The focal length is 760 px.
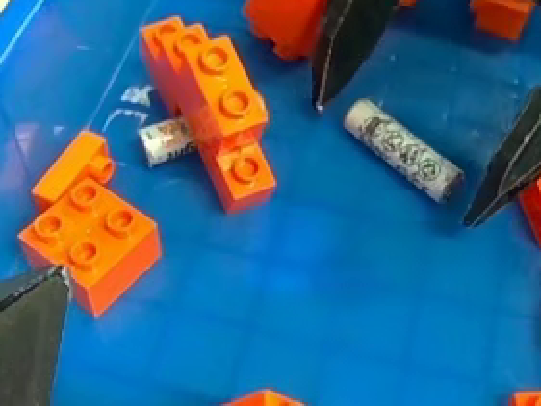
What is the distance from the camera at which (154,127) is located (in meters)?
0.260

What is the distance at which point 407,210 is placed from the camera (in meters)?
0.255

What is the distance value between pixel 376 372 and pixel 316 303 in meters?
0.028

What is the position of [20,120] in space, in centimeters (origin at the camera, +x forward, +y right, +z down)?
(23.0, -7.5, -2.5)

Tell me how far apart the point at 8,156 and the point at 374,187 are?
0.118 metres

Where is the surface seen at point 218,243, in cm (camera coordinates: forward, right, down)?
(24.5, -1.7, 1.3)

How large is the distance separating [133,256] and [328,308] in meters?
0.061

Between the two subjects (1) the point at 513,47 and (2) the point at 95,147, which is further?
(1) the point at 513,47

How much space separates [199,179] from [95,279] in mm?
58

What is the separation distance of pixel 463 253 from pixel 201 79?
9.9cm

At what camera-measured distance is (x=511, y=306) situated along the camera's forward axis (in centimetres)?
23.3

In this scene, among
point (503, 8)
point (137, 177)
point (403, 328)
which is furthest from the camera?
point (503, 8)

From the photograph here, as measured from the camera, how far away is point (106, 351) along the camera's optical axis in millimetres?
220

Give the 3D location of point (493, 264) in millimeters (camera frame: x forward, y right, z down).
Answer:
(242, 71, 20)

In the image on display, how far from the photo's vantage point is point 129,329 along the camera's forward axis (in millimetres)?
225

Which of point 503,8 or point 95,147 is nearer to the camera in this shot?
point 95,147

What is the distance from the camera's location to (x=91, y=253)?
8.73 inches

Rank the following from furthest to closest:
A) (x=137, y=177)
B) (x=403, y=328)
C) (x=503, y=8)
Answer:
1. (x=503, y=8)
2. (x=137, y=177)
3. (x=403, y=328)

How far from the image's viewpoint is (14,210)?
0.234 meters

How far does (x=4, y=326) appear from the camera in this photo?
79 millimetres

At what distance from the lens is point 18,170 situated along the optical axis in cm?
23.3

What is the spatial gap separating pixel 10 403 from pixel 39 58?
0.579 ft

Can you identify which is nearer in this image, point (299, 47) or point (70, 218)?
point (70, 218)
